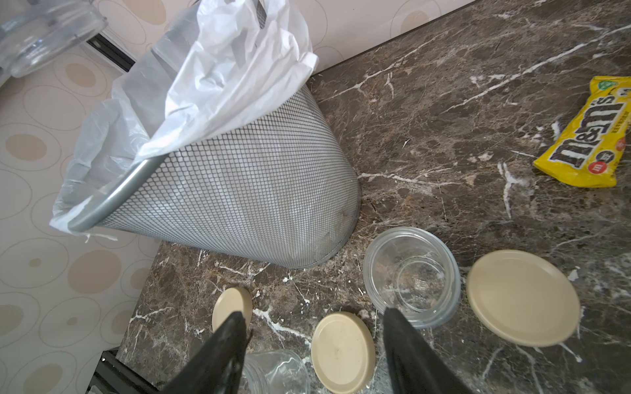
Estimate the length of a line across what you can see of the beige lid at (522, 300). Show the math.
Real size ≈ 8.1 cm
Edges: (503, 338), (543, 259)
Size in the image = √((543 - 503)² + (338 - 259)²) = 89 px
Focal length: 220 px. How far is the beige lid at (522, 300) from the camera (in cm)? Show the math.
Depth = focal length × real size / size in the image = 220 × 8.1 / 89 = 20.0 cm
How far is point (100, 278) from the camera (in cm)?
60.0
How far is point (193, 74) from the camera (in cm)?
11.6
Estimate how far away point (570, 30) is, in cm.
30.2
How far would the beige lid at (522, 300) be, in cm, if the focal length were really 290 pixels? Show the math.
Depth = focal length × real size / size in the image = 290 × 8.1 / 89 = 26.4 cm
